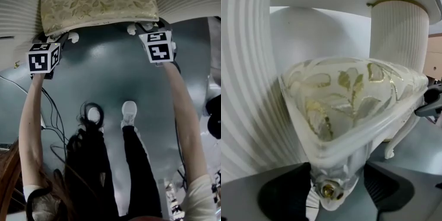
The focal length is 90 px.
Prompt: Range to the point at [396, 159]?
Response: ~0.355 m

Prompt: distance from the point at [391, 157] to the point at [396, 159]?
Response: ~0.033 m

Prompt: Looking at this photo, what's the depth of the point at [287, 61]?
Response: ~0.412 m

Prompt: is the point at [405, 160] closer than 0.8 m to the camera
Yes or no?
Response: yes

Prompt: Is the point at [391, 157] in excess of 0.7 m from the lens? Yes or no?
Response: no

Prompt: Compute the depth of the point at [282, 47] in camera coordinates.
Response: ~0.372 m

